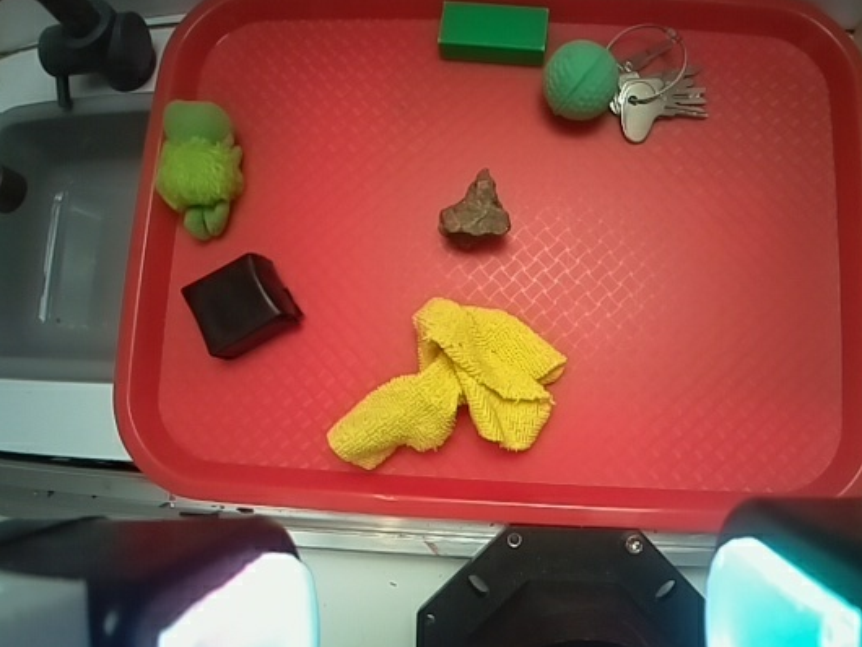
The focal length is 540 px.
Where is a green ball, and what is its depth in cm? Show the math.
Position in the image: (581, 80)
Opposite edges: (581, 39), (581, 121)
Span in pixels = 121 − 39 = 82 px
True span ≈ 4.2 cm
Distance = focal length × true span ÷ span in pixels = 540 × 4.2 ÷ 82 = 27.7 cm
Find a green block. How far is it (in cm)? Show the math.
Position in the image: (493, 33)
Opposite edges: (440, 30), (547, 37)
Span in pixels = √((547 − 440)² + (37 − 30)²) = 107 px
True span ≈ 6.1 cm
Distance = focal length × true span ÷ span in pixels = 540 × 6.1 ÷ 107 = 30.8 cm
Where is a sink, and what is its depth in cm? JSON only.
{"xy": [60, 270], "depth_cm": 30.7}
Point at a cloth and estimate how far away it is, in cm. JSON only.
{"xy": [459, 384], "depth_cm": 26.0}
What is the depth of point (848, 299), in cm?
28.6
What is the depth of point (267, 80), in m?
0.311
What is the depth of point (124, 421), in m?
0.279
